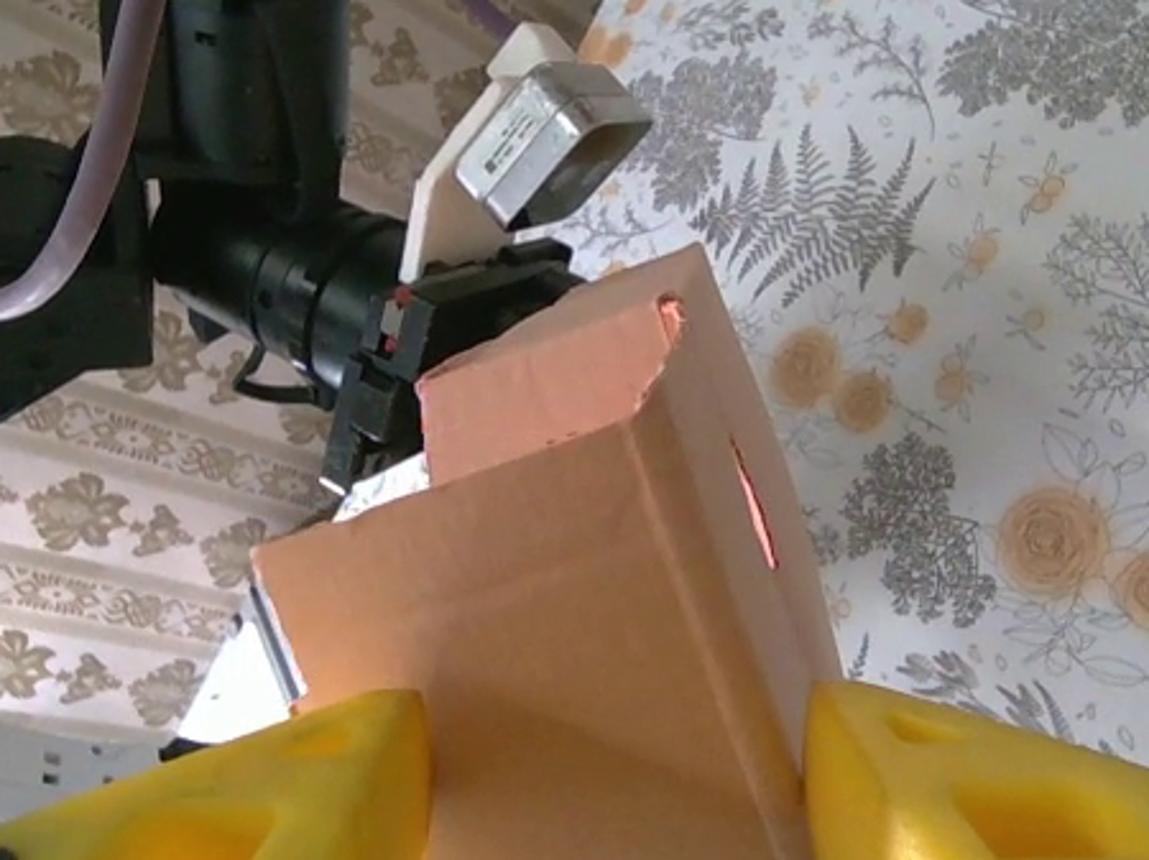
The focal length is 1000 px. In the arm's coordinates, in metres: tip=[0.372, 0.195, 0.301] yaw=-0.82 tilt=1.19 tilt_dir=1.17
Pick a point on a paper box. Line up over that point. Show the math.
Paper box: at (593, 595)
Where the gripper would land: (617, 731)
Error right in the image: about 0.008 m (as if seen from straight overhead; perspective puts the point's pixel left of the landing spot)
Error up in the image: about 0.009 m
Image right, in the arm's axes = (cos(yaw), sin(yaw)) = (cos(-0.82), sin(-0.82)) = (0.682, -0.731)
Image up, in the arm's axes = (-sin(yaw), cos(yaw)) = (0.731, 0.682)
Move = error right * image right + error up * image up = 0.008 * (0.682, -0.731) + 0.009 * (0.731, 0.682) = (0.012, 0.000) m
Goal = tip + move = (0.372, 0.195) + (0.012, 0.000) = (0.384, 0.195) m
Distance to move = sqrt(0.012^2 + 0.000^2) = 0.012 m
Lined up to begin with (within 0.02 m)? 0.012 < 0.02, so yes
